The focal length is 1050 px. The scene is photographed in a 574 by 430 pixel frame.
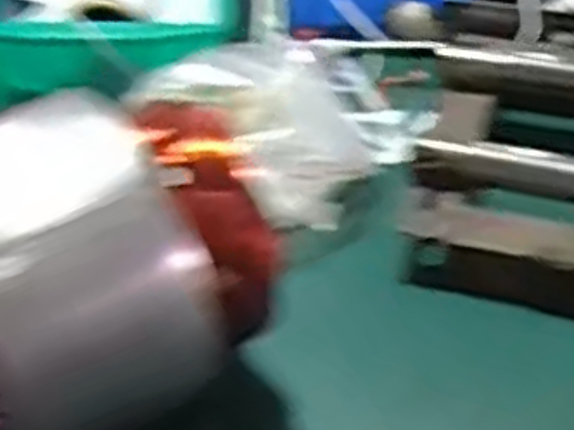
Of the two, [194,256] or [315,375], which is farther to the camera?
[315,375]

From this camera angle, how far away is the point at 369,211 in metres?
0.609

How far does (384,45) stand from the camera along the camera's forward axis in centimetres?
73.0

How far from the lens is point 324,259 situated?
1.952 ft

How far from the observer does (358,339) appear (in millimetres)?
541

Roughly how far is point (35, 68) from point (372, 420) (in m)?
0.306

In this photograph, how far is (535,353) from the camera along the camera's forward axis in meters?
0.539

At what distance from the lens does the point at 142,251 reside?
0.431 m

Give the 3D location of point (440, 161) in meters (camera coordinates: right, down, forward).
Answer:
(0.082, -0.029, 0.574)

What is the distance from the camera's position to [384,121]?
0.679 meters

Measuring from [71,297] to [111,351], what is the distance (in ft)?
0.095

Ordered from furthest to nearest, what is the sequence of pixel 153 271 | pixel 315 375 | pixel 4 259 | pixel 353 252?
pixel 353 252, pixel 315 375, pixel 153 271, pixel 4 259

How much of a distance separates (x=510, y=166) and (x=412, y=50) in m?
0.175

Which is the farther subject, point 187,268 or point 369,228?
point 369,228

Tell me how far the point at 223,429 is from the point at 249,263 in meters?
0.079

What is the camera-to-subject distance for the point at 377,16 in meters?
0.726

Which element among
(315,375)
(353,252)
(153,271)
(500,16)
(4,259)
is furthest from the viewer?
(500,16)

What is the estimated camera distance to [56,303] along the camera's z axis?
1.374ft

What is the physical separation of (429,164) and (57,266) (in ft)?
0.788

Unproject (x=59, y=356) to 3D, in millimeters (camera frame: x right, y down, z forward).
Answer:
(-92, 58, 422)

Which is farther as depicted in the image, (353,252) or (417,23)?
(417,23)

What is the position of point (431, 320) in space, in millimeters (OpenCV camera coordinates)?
(74, 54, 556)

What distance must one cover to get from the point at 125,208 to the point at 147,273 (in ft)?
0.124
